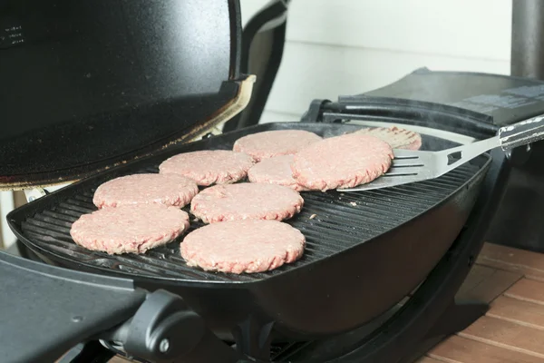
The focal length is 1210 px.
* **length of the raw hamburger patty at pixel x=243, y=246:** 0.120 metres
* **the black grill housing at pixel x=295, y=289 observed depth:** 1.121 metres
* **the raw hamburger patty at pixel x=243, y=246 observed depth:** 1.165 metres
